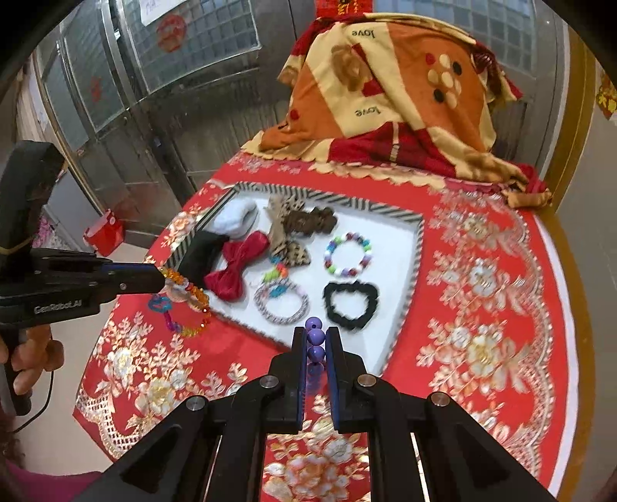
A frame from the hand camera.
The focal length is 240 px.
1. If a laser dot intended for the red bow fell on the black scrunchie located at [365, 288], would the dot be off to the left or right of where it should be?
right
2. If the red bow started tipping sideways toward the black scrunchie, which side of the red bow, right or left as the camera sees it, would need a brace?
right
